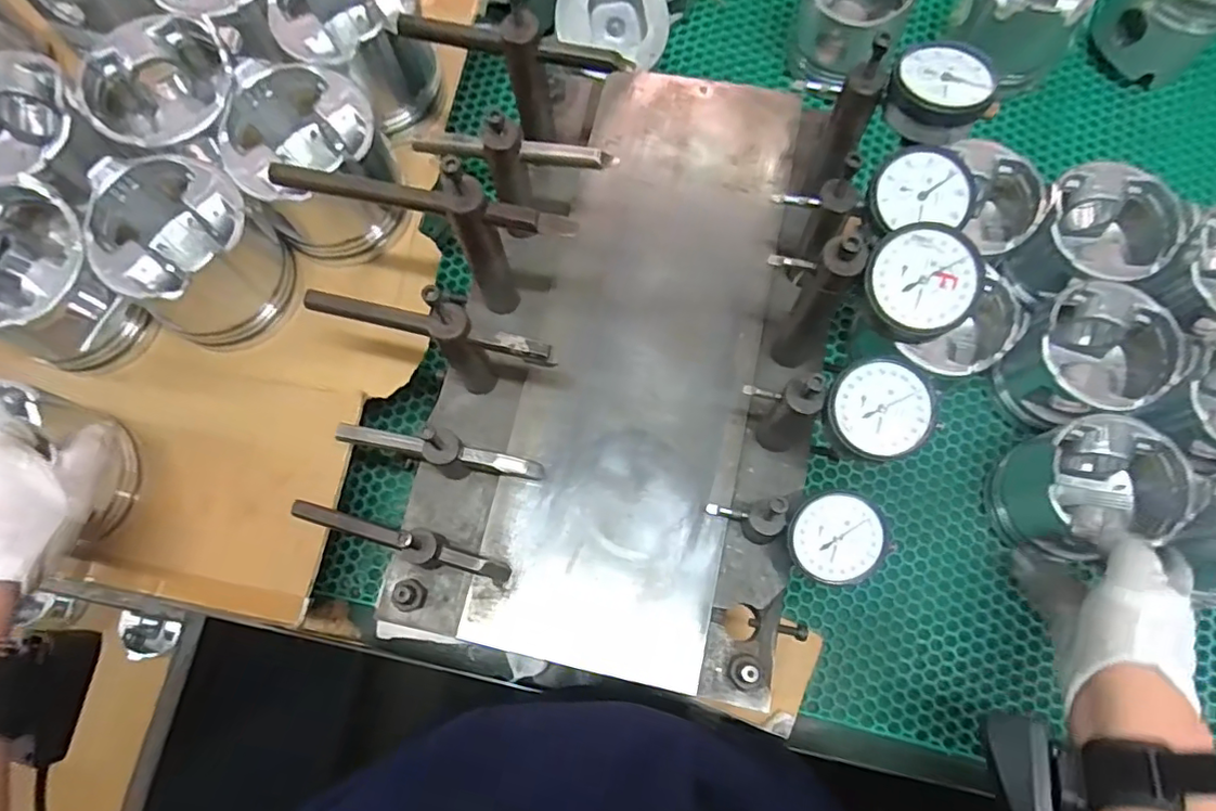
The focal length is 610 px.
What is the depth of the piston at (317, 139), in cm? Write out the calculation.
Edges: (309, 65), (309, 257)
Real size: about 13.3 cm
Size in the image = 257 - 65 = 192 px
Depth = focal length * real size / size in the image = 610 * 13.3 / 192 = 42.3 cm
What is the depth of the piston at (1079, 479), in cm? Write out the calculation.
Edges: (989, 519), (1191, 465)
Real size: about 16.4 cm
Size in the image = sqrt((1191 - 989)^2 + (519 - 465)^2) = 209 px
Depth = focal length * real size / size in the image = 610 * 16.4 / 209 = 47.9 cm
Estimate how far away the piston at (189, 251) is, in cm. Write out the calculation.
Edges: (92, 172), (287, 309)
Real size: about 16.0 cm
Size in the image = sqrt((287 - 92)^2 + (309 - 172)^2) = 238 px
Depth = focal length * real size / size in the image = 610 * 16.0 / 238 = 41.0 cm
